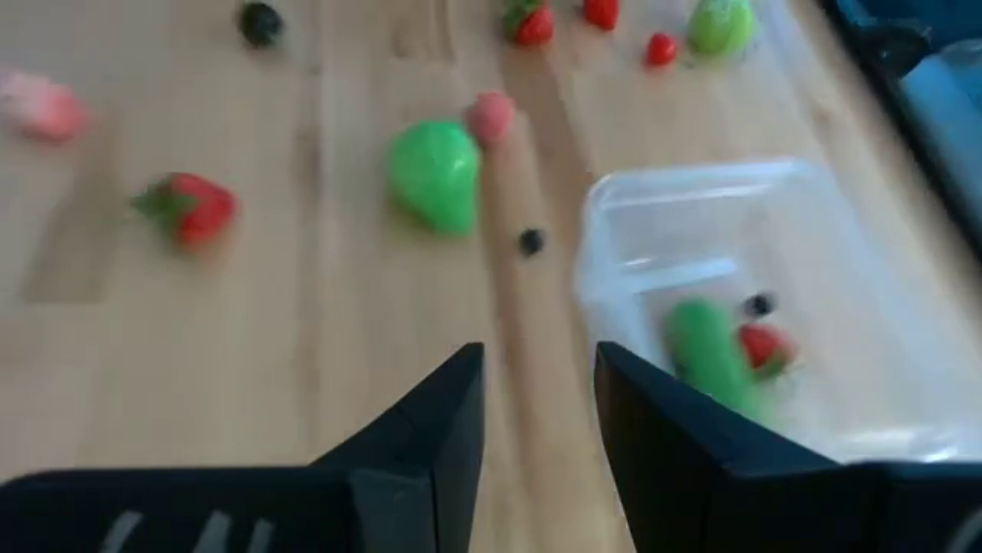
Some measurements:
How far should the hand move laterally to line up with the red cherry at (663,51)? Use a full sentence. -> Relative to the jaws, the side-to-side position of the red cherry at (663,51) is 0.117 meters right.
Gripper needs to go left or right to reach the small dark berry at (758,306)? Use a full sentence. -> Relative to the gripper, the small dark berry at (758,306) is on the right.
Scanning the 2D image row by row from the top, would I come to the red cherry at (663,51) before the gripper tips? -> Yes.
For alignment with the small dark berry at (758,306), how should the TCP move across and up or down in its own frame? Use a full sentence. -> To center the small dark berry at (758,306) on the tool axis, the gripper moves 0.153 meters right and 0.072 meters down.
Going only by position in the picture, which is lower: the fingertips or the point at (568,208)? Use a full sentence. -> In the picture, the fingertips appear lower than the point at (568,208).
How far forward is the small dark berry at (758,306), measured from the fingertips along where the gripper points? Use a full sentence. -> For the fingertips to be even with the small dark berry at (758,306), the arm must advance 0.194 meters.
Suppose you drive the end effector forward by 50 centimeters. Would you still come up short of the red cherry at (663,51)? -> No
